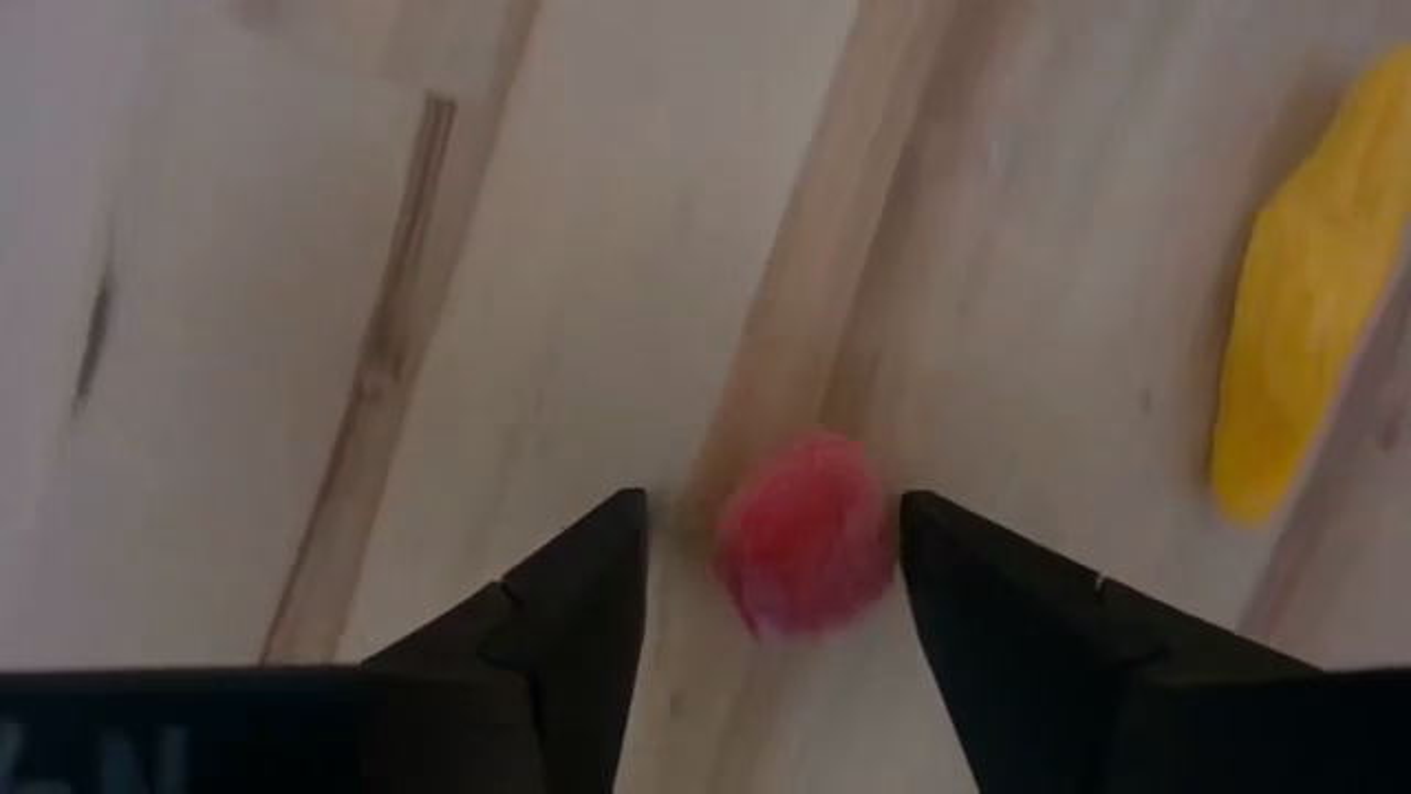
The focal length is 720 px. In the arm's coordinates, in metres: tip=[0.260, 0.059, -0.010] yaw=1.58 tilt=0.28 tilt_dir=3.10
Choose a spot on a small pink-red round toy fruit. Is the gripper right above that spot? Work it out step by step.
Small pink-red round toy fruit: at (805, 537)
Spot straight below the gripper: (777, 529)
Offset right in the image ≈ 0.002 m
Offset up in the image ≈ 0.002 m
Image right, in the arm's axes = (cos(yaw), sin(yaw)) = (cos(1.58), sin(1.58)) = (-0.009, 1.000)
Image up, in the arm's axes = (-sin(yaw), cos(yaw)) = (-1.000, -0.009)
Move = offset right · image right + offset up · image up = 0.002 · (-0.009, 1.000) + 0.002 · (-1.000, -0.009) = (-0.002, 0.002) m
Target = tip + move = (0.260, 0.059) + (-0.002, 0.002) = (0.258, 0.061) m
Distance to move = √((-0.002)² + 0.002²) = 0.003 m
Lined up (within 0.02 m)? 0.003 < 0.02, so yes
